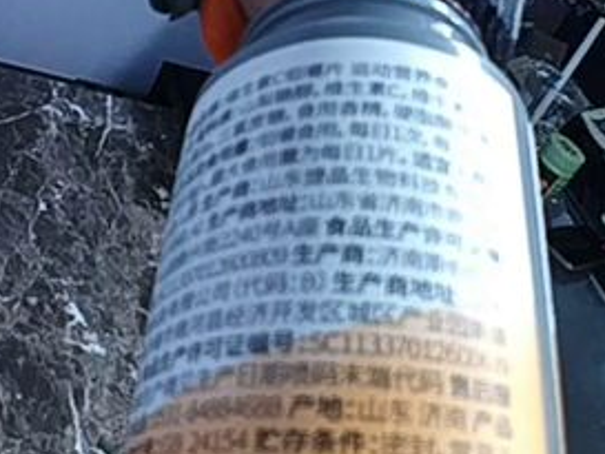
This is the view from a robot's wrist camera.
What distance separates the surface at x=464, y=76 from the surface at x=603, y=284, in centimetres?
84.2

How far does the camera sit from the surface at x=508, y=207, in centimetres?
8.6

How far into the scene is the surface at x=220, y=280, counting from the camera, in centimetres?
7.9

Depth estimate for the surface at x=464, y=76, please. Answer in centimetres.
9.3

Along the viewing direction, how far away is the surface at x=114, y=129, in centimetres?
63.9

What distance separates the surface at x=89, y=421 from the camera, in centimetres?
43.7

